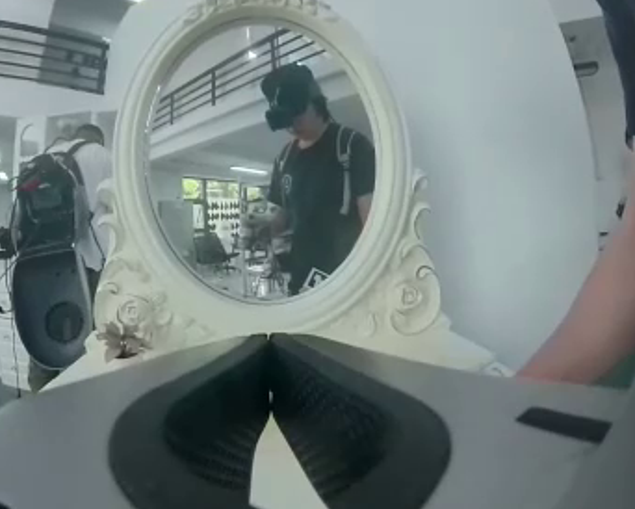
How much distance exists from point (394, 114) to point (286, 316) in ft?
2.028

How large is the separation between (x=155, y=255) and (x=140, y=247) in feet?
0.153

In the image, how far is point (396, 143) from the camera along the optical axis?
722 millimetres

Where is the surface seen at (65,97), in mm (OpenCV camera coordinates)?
(-4800, -2893, 3470)

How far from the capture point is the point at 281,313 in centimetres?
72.9

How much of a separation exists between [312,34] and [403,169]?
48.5 centimetres

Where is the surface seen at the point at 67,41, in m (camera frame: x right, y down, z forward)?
(-5.007, -4.221, 3.219)

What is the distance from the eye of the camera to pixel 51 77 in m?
3.199

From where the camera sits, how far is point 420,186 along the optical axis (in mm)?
747

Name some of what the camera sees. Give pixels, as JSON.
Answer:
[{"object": "oval mirror", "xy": [268, 177]}]

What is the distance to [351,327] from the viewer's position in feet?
2.464

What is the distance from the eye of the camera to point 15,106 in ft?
8.976

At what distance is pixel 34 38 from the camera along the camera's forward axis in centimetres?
266.2

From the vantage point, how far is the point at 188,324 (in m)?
0.710

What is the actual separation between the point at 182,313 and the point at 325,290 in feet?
1.268
